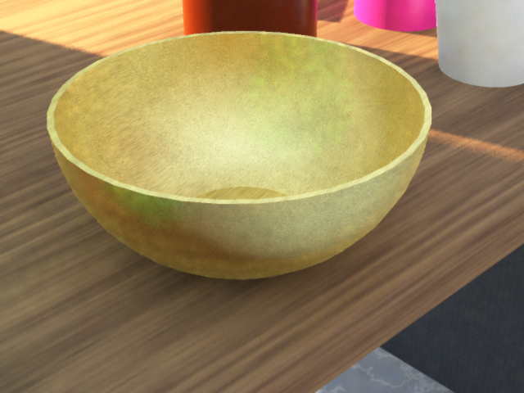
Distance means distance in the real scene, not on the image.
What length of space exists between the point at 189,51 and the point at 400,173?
0.530 ft

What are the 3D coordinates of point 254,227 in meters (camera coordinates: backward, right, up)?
(-0.377, -0.003, -0.012)

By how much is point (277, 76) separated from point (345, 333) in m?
0.161

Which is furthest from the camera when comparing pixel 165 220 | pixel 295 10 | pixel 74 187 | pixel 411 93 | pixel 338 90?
pixel 295 10

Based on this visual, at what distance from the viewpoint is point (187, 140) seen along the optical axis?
0.516 metres

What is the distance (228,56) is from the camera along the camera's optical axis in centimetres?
51.9

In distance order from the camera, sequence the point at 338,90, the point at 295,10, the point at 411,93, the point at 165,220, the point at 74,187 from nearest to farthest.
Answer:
the point at 165,220 < the point at 74,187 < the point at 411,93 < the point at 338,90 < the point at 295,10

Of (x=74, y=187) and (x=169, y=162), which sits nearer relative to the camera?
(x=74, y=187)

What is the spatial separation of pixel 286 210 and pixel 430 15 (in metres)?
0.366

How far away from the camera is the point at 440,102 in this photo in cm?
59.9

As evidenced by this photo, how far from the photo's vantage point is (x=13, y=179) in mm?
522

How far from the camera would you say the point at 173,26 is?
2.323 ft

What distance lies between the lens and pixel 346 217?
1.281 feet

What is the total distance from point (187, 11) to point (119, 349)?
0.950ft

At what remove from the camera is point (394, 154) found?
18.44 inches

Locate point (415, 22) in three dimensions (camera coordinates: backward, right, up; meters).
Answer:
(-0.695, 0.110, 0.125)

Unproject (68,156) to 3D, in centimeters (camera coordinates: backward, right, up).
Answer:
(-40.1, -8.0, 1.6)

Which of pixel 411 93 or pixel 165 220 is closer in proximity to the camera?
pixel 165 220

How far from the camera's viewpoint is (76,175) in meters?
0.400

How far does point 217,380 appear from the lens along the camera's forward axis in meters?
0.387

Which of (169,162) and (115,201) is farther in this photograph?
(169,162)

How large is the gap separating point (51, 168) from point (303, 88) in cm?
14.4

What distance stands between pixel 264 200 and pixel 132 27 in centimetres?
37.1
